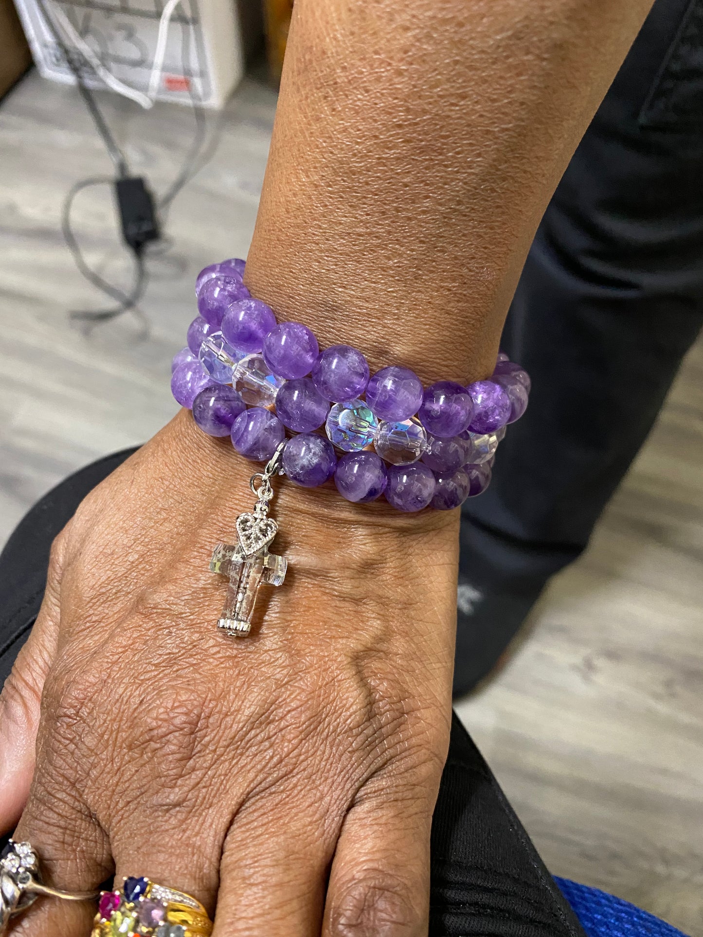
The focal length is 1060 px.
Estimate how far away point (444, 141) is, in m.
0.185
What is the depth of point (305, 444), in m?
0.210
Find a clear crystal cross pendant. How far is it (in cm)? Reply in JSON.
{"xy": [249, 555], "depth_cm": 20.6}
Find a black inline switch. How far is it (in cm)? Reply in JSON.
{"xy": [136, 212], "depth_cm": 53.4}
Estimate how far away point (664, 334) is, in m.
0.288
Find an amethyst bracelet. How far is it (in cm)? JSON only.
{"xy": [336, 403], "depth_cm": 21.2}
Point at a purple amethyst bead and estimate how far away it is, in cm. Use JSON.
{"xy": [291, 349], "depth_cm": 20.4}
